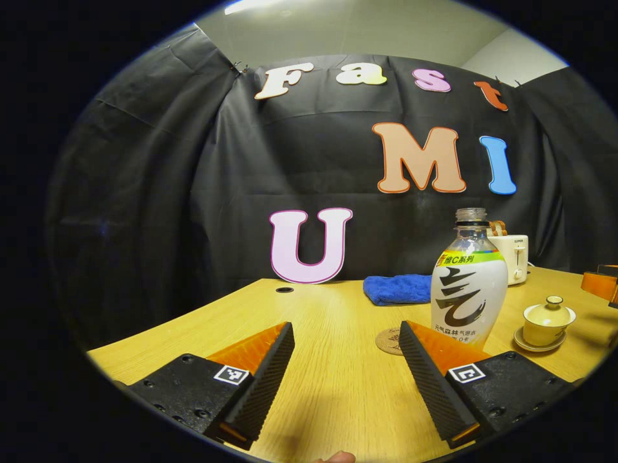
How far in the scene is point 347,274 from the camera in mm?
662

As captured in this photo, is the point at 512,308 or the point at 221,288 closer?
the point at 512,308

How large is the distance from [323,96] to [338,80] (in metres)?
0.147

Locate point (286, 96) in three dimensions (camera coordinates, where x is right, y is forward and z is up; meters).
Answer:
(-0.128, 0.712, 0.659)

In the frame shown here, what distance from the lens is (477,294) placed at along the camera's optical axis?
0.385 ft

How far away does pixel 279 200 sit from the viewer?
0.707 metres

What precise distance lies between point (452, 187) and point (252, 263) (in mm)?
791

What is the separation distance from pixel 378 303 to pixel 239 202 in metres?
0.601

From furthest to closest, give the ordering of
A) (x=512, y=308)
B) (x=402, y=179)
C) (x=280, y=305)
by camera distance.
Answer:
(x=402, y=179), (x=280, y=305), (x=512, y=308)

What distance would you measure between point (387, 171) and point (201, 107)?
2.846 ft

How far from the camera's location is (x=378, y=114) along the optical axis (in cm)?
64.2

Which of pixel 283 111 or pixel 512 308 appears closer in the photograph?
pixel 512 308

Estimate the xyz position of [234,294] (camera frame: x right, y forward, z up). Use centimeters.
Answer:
(-21.2, 52.4, -19.3)

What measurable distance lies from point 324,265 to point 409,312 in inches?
13.83

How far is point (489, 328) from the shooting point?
0.112 meters

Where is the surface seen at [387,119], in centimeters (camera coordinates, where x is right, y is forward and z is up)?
(27.9, 63.5, 49.3)

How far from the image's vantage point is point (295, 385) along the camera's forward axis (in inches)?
6.29

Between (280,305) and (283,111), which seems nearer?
(280,305)

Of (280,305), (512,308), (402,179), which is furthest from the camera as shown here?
(402,179)

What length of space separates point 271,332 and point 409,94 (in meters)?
0.993

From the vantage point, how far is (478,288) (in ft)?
0.385

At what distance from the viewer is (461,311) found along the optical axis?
0.410ft

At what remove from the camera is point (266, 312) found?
0.392 metres
